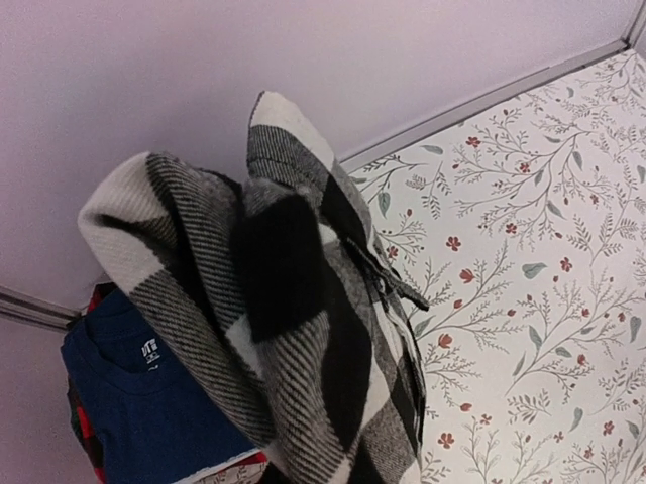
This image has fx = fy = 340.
<question>Which is closer to the camera if you compare point 570,187 and point 111,249?
a: point 570,187
b: point 111,249</question>
<answer>b</answer>
<question>Which is closer to the camera if you compare point 130,179 and point 37,313?
a: point 37,313
b: point 130,179</question>
<answer>b</answer>
<question>Which is closer to the camera if you compare point 343,131 and point 39,127?
a: point 39,127
b: point 343,131</question>
<answer>a</answer>
<question>distance from camera to point 408,168?
a: 26 cm
b: 41 cm</question>
<answer>b</answer>
<question>How far is point 130,179 located from point 570,187?
a: 7 cm
b: 25 cm
c: 14 cm
d: 46 cm</question>
<answer>d</answer>
